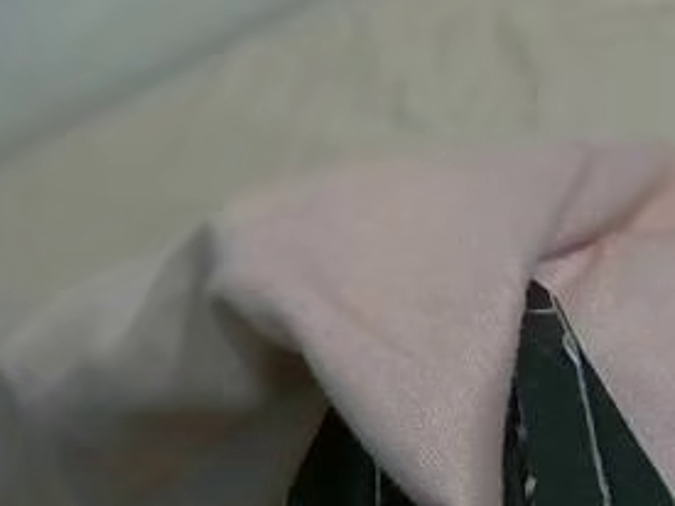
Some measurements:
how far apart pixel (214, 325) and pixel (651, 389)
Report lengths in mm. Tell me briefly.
Best guess: 54 mm.
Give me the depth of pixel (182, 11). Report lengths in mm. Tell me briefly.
Roughly 924 mm from the viewpoint.
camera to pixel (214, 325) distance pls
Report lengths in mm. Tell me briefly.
It's 97 mm away.
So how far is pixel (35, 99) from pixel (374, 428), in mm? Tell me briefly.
Around 885 mm, point to point.
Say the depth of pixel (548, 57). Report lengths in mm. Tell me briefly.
About 808 mm.
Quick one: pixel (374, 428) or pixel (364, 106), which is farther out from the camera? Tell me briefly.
Pixel (364, 106) is farther.
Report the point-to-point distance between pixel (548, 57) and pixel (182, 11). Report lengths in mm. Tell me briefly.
Best guess: 346 mm.
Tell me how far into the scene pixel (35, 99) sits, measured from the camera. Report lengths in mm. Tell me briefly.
It's 903 mm away.
